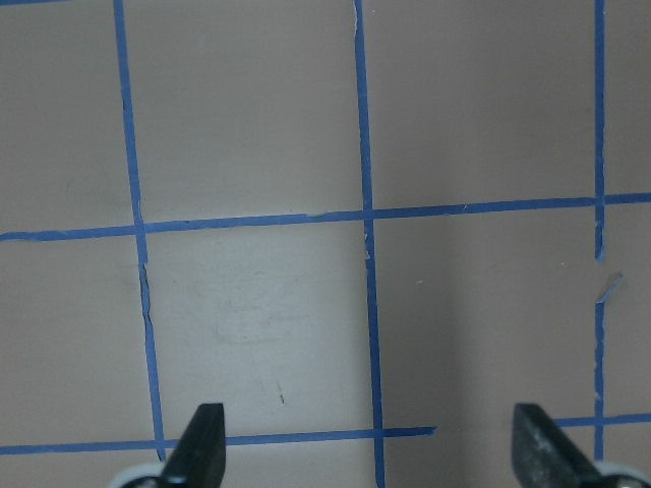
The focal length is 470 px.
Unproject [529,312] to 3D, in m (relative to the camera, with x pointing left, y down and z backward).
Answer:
(-0.215, 0.072, -0.505)

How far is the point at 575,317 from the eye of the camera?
0.505m

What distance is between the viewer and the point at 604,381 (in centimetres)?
51.2

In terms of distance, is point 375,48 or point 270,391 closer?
point 375,48

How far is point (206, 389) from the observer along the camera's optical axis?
1.698 feet

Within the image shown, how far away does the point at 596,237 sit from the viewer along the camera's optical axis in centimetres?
49.6

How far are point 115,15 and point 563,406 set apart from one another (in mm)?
626

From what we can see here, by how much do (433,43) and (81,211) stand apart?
0.405 m

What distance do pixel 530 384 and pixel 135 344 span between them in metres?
0.431

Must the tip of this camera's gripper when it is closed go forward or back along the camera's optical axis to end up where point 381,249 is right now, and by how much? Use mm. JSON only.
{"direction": "forward", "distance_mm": 340}

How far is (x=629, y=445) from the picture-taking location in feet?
1.700

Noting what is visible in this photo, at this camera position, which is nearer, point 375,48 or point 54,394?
point 375,48

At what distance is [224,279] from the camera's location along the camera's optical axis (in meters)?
0.505

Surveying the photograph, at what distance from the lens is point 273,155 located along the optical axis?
0.491 meters

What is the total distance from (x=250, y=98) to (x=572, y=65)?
32.9 centimetres

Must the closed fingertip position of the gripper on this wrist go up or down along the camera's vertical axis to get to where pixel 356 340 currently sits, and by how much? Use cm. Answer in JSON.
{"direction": "down", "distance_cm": 4.5}

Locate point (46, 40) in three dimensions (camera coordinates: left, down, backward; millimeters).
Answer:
(289, -211, -481)

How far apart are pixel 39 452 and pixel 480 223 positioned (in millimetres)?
548

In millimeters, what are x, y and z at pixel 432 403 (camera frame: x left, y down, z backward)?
(-114, 172, -516)

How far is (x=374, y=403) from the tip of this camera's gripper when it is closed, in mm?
377

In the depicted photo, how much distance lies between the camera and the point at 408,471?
524 mm

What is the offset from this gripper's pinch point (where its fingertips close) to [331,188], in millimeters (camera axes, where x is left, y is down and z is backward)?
(9, -117, -333)

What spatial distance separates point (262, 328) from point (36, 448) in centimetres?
29.1

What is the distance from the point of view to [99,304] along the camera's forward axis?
509 millimetres
